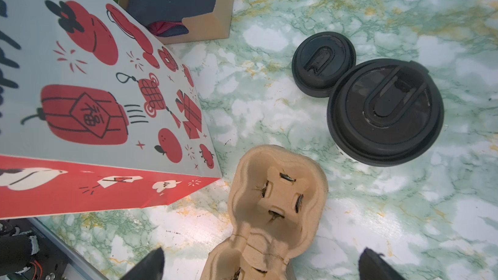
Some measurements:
how far sideways is the brown cup carrier near (270, 195) from the tool tip
Measure in millimetres.
right 19
In the end effector frame, what up/down move lines me up with the black lid near (384, 109) in millimetres?
up 39
Compared with the jaws, is the black lid near (384, 109) on the left or the right?
right
What's the remaining forward stroke to the brown cup carrier near (270, 195) in millimetres?
148
